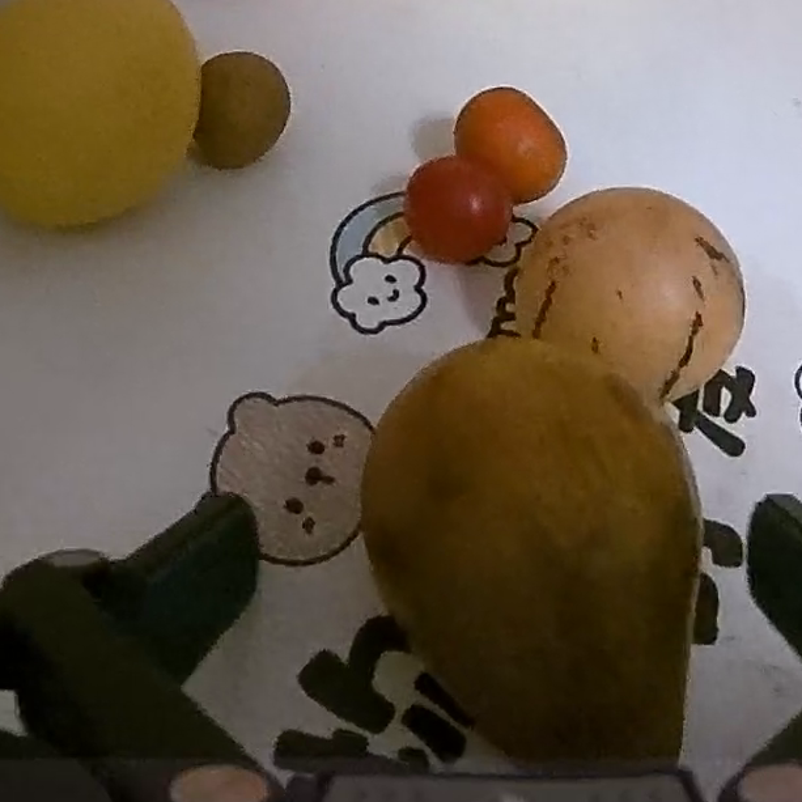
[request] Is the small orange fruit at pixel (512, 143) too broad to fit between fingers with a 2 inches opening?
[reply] No
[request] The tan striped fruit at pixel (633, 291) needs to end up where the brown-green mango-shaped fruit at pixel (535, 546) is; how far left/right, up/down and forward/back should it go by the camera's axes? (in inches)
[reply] Left 0.8 inches; down 1.3 inches; back 2.5 inches
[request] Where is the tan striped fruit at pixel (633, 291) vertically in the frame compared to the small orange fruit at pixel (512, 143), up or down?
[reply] Down
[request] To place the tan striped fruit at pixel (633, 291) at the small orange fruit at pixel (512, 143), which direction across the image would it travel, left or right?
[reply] Left
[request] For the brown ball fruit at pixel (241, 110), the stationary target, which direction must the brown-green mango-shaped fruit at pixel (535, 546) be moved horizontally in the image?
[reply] Left
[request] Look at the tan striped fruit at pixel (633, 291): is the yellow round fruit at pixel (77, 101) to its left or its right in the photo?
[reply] Left
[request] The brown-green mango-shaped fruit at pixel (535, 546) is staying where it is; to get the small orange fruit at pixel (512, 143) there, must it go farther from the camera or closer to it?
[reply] Closer
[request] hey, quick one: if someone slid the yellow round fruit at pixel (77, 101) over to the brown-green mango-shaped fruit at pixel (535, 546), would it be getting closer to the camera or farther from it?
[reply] Closer
